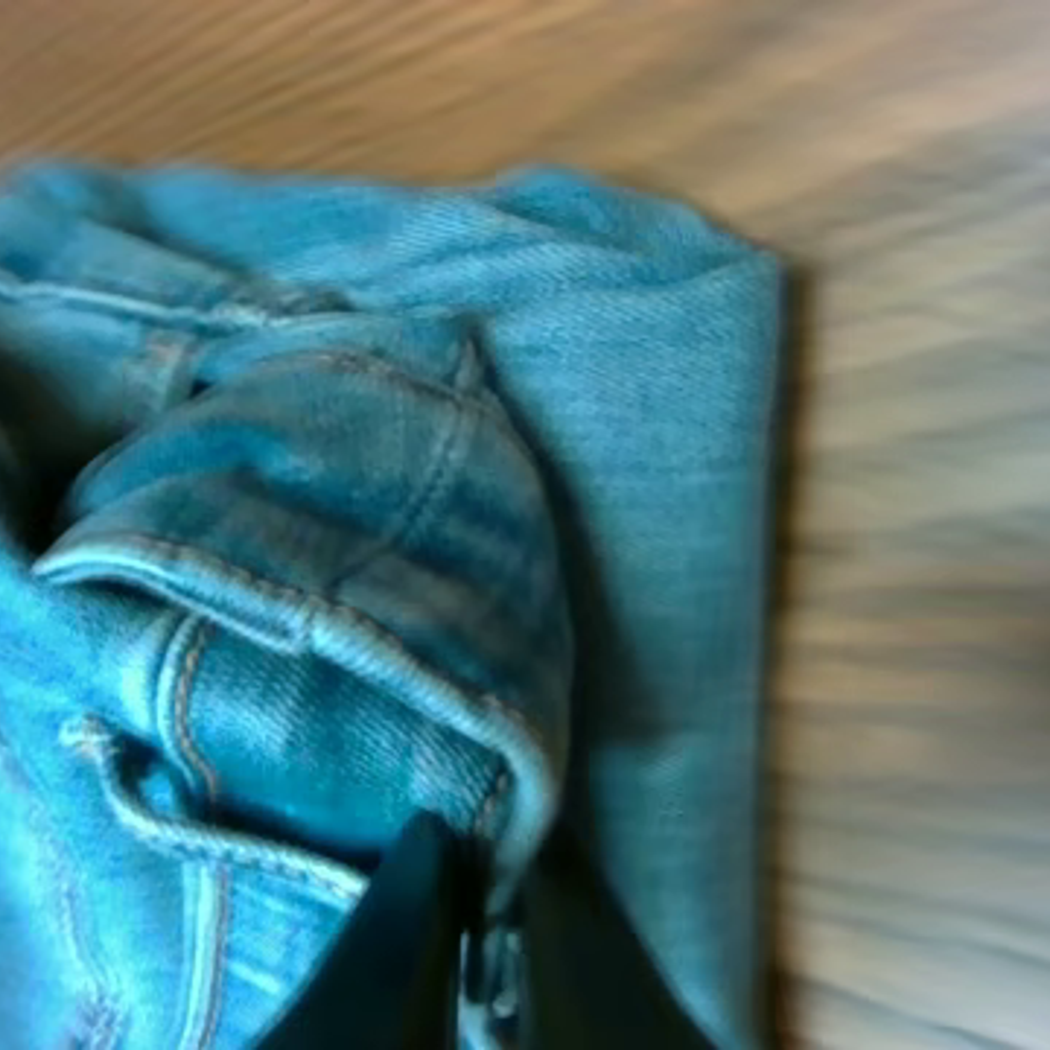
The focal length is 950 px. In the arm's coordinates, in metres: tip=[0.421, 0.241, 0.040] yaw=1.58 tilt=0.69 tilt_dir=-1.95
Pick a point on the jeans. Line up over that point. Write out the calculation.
Jeans: at (258, 465)
Spot straight below the gripper: (667, 741)
Offset right in the image: about -0.050 m
Offset up in the image: about 0.035 m
Image right, in the arm's axes = (cos(yaw), sin(yaw)) = (cos(1.58), sin(1.58)) = (-0.009, 1.000)
Image up, in the arm's axes = (-sin(yaw), cos(yaw)) = (-1.000, -0.009)
Move = offset right * image right + offset up * image up = -0.050 * (-0.009, 1.000) + 0.035 * (-1.000, -0.009) = (-0.035, -0.050) m
Target = tip + move = (0.421, 0.241) + (-0.035, -0.050) = (0.386, 0.191) m
Distance to move = sqrt((-0.035)^2 + (-0.050)^2) = 0.061 m
Lined up before moving (within 0.02 m)? 0.061 >= 0.02, so no
